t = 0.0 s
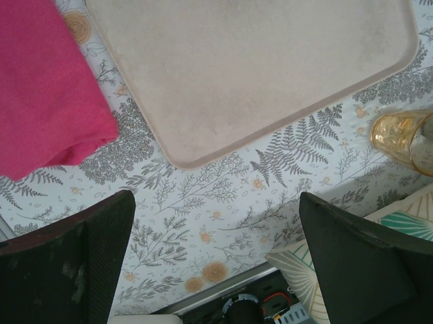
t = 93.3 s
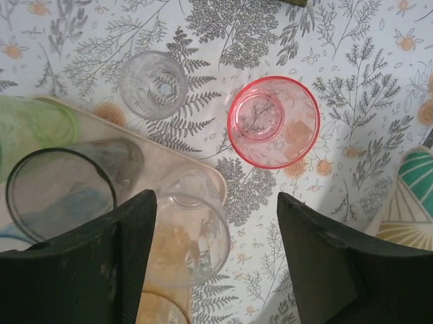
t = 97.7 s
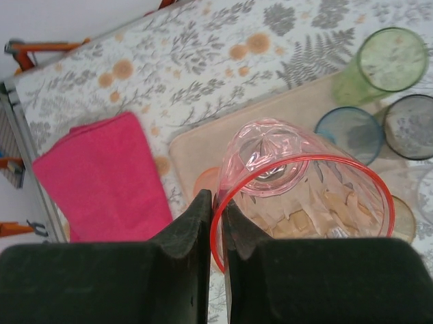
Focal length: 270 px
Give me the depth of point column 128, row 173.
48.1 centimetres
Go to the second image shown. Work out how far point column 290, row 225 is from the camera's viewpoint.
11.9 centimetres
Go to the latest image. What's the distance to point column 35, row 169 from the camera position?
47.5 centimetres
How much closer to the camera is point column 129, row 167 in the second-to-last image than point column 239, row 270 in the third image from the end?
11.4 centimetres
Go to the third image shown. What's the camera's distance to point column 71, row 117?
52.6 centimetres
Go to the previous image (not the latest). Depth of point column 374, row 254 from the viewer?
6.2 centimetres
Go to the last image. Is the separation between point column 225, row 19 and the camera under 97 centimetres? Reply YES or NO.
YES
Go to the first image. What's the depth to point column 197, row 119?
37.1 centimetres
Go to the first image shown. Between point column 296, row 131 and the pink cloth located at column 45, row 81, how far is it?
33.3 centimetres
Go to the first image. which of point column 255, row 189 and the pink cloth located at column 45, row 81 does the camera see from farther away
point column 255, row 189
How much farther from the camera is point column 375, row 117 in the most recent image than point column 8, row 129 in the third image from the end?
5.0 centimetres
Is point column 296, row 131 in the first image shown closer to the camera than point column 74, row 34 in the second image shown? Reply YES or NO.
NO
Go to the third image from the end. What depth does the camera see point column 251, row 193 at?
41.0 centimetres
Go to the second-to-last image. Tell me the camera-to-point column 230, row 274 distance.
37.9 centimetres
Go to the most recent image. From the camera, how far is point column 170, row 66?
51.0 centimetres
